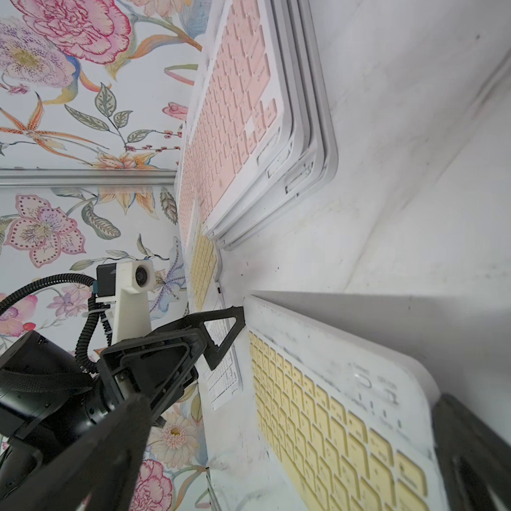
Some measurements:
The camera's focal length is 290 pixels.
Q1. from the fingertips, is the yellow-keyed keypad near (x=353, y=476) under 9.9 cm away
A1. yes

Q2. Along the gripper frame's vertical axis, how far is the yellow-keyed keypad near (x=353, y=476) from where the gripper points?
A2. down by 6.3 cm

